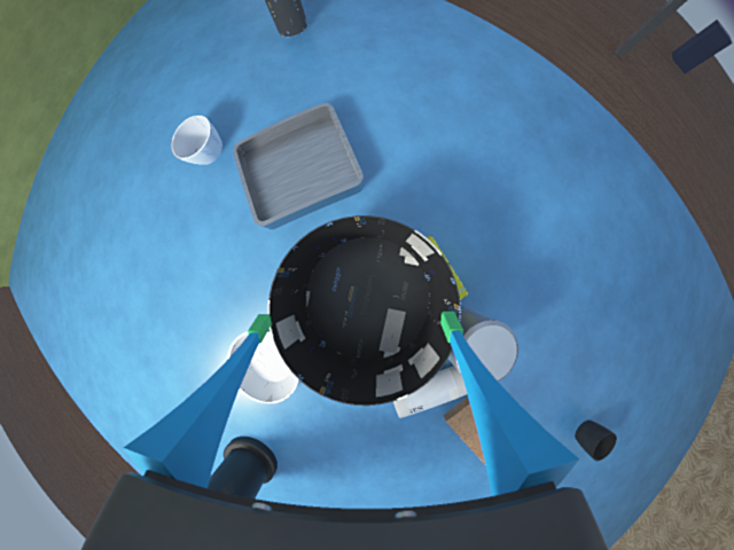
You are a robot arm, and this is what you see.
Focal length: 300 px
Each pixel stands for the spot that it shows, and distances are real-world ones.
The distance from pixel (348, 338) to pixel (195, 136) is 38.1 centimeters.
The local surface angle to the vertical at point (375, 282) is 90°.
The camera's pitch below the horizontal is 88°.
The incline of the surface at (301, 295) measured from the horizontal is 87°.
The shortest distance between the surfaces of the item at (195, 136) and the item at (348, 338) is 21.8 centimeters.
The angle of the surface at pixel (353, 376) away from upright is 2°.
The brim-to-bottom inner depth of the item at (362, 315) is 12.7 centimeters.
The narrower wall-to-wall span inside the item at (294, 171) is 11.8 centimeters.
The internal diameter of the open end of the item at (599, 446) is 5.0 centimeters.
